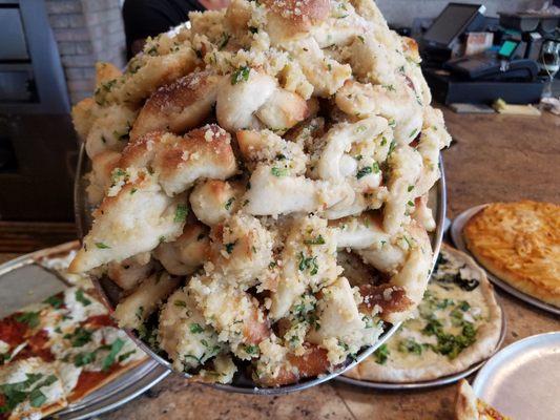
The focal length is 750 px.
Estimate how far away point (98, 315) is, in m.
0.976
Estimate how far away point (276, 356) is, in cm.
58.5
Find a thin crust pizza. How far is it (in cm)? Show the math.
Position in the image: (441, 327)
Endpoints: (387, 381), (486, 279)
Apparent span = sqrt((486 - 387)**2 + (381 - 279)**2) = 142 px
Real span ~ 17.8 cm
Depth = focal length * real span / apparent span = 750 * 17.8 / 142 = 94.0 cm
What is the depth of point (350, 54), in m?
0.609
